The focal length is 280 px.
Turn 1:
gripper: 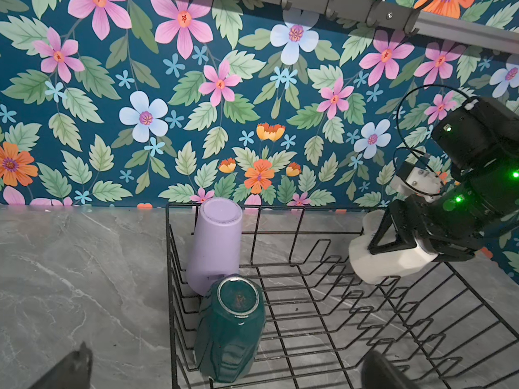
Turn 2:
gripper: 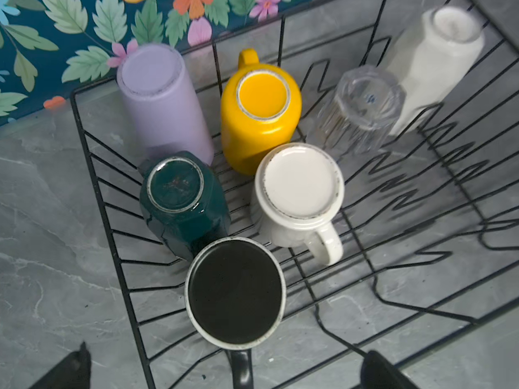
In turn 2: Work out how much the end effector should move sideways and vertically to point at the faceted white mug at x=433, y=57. right: 20.3 cm and up: 9.1 cm
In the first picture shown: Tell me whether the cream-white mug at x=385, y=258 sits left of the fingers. no
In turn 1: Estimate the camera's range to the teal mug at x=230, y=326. 28.7 cm
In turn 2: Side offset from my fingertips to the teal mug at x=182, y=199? left: 3.2 cm
